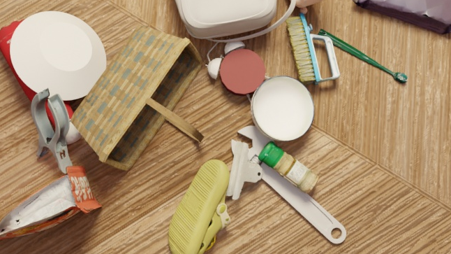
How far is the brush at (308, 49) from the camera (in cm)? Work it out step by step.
Edges: (300, 13), (317, 84)
Real size parallel to the image plane ~ 13.5 cm
Apparent size = sqrt((317 - 300)**2 + (84 - 13)**2) = 73 px
Focal length ~ 640 px
Distance from the camera = focal length * real size / apparent size = 640 * 13.5 / 73 = 118.4 cm
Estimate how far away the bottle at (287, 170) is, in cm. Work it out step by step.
Edges: (262, 148), (314, 186)
Real size parallel to the image plane ~ 11.6 cm
Apparent size = sqrt((314 - 262)**2 + (186 - 148)**2) = 64 px
Distance from the camera = focal length * real size / apparent size = 640 * 11.6 / 64 = 116.0 cm
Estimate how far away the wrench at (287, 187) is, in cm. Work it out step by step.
Edges: (238, 130), (337, 244)
Real size parallel to the image plane ~ 27.7 cm
Apparent size = sqrt((337 - 238)**2 + (244 - 130)**2) = 151 px
Distance from the camera = focal length * real size / apparent size = 640 * 27.7 / 151 = 117.4 cm
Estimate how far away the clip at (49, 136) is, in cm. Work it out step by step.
Edges: (48, 89), (59, 170)
Real size parallel to the image plane ~ 14.3 cm
Apparent size = sqrt((59 - 48)**2 + (170 - 89)**2) = 82 px
Distance from the camera = focal length * real size / apparent size = 640 * 14.3 / 82 = 111.6 cm
